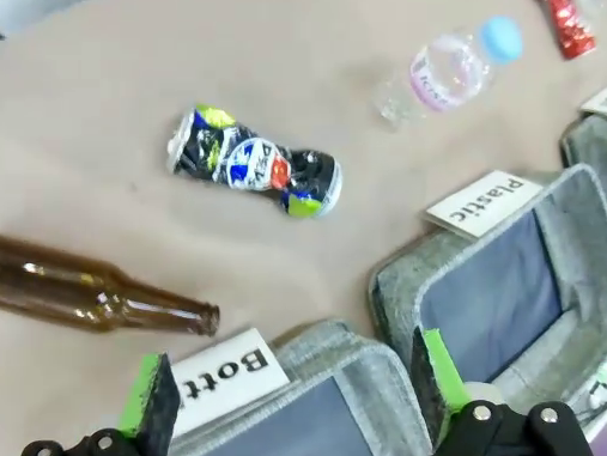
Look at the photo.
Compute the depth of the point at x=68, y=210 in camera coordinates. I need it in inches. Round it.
The point at x=68, y=210 sits 12in from the camera.
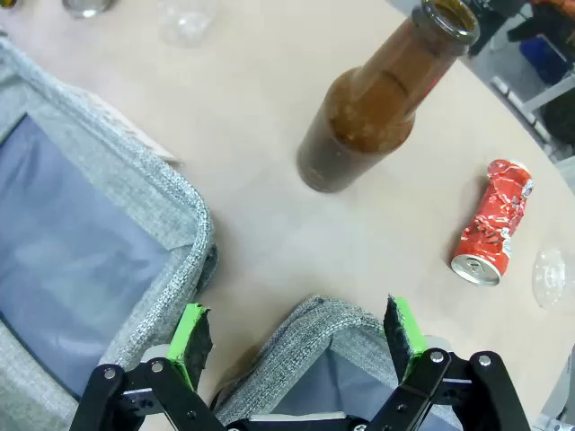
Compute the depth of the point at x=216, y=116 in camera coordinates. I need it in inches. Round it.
The point at x=216, y=116 sits 11in from the camera.
